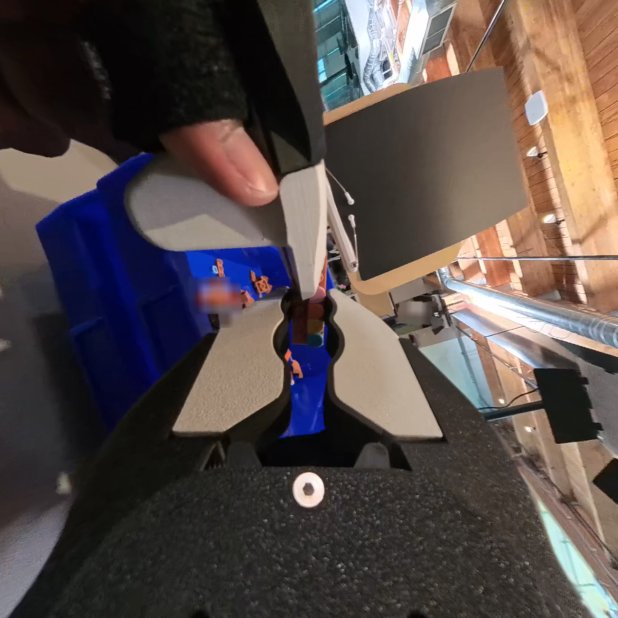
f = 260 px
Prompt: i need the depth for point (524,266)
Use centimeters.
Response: ~391.0 cm

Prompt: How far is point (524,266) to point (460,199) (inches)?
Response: ~178.1 in

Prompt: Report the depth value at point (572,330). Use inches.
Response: ~102.0 in

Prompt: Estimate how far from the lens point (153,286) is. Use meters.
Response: ~0.125 m

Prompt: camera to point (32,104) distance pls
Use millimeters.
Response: ~70 mm

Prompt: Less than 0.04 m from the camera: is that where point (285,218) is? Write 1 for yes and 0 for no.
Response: 0

